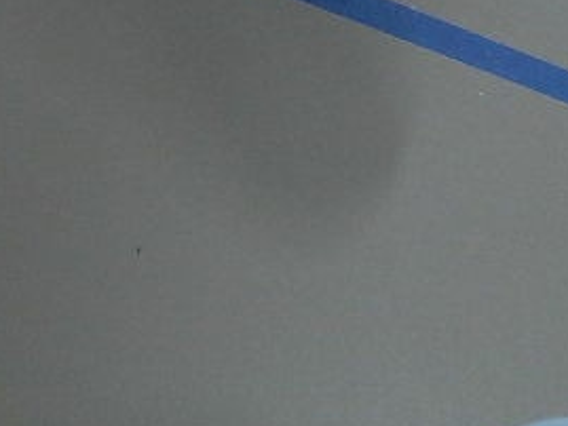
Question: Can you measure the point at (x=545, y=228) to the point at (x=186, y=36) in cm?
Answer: 13.2 centimetres.

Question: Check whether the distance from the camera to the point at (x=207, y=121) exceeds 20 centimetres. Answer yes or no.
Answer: Yes.

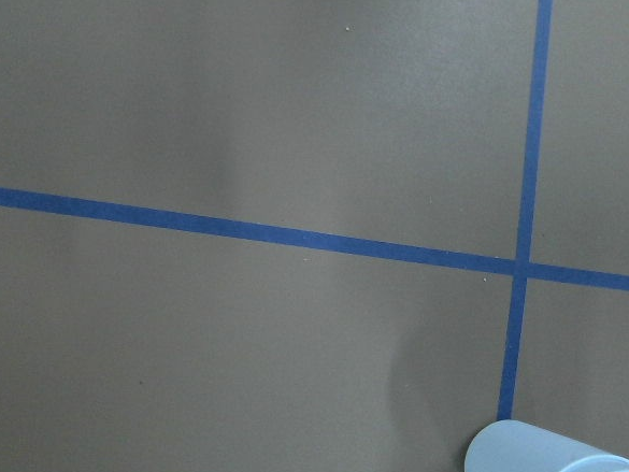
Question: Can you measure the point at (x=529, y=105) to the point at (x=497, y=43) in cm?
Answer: 4.5 centimetres.

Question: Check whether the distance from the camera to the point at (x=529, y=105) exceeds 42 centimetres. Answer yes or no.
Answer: No.

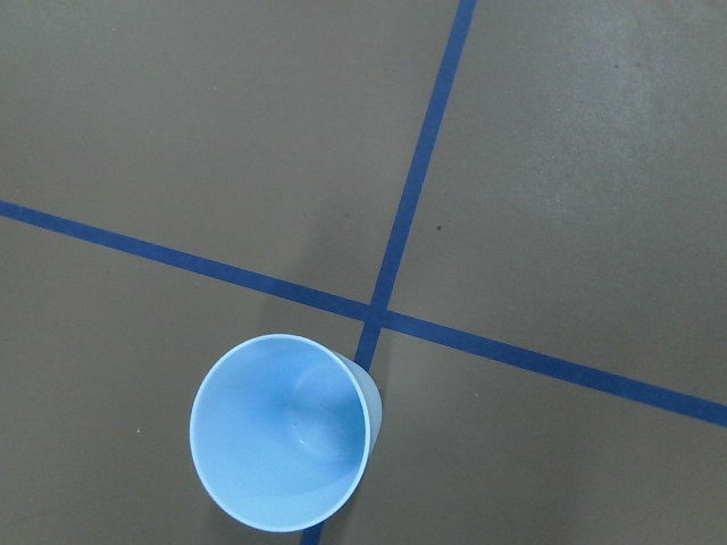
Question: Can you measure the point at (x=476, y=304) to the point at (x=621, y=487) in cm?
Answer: 11.3 centimetres.

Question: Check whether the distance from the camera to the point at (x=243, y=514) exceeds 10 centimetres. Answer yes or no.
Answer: Yes.

